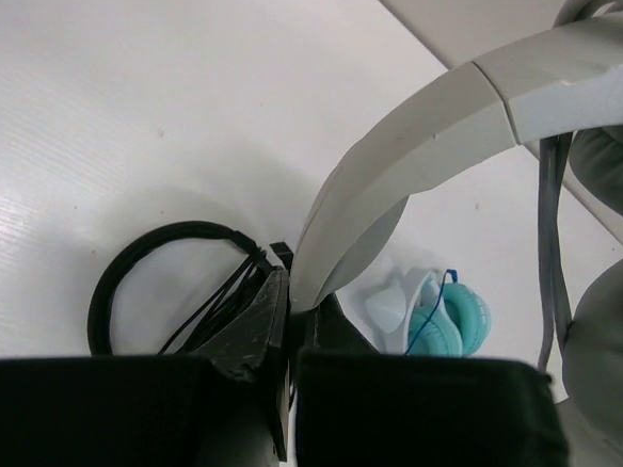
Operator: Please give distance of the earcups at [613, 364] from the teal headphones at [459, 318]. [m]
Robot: Close to 0.334 m.
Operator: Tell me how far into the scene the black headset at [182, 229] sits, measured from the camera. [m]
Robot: Somewhere near 0.335 m.
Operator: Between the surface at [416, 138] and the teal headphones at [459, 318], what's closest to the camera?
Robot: The surface at [416, 138] is nearer.
